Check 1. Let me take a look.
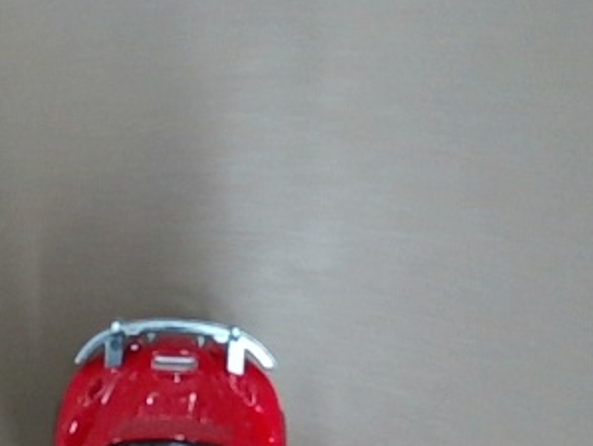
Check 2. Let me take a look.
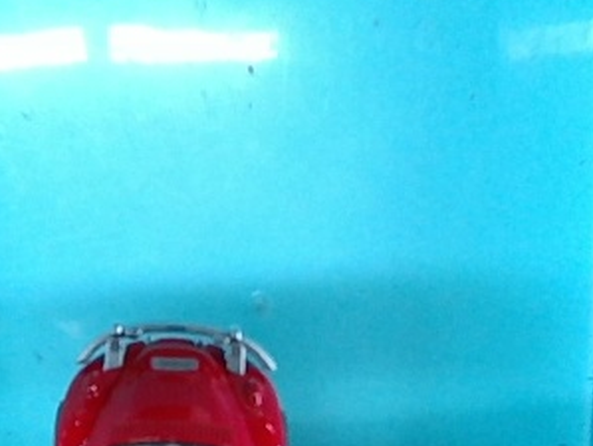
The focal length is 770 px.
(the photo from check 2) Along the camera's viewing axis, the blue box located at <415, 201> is 24.5 centimetres out.
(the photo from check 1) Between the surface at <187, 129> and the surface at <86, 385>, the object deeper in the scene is the surface at <187, 129>.
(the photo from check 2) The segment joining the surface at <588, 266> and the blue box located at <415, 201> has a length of 6.1 centimetres.
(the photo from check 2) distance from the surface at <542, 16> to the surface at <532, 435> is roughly 13.2 centimetres
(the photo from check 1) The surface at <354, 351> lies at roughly 18.4 centimetres from the camera.
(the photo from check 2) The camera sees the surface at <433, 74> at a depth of 24.5 centimetres.
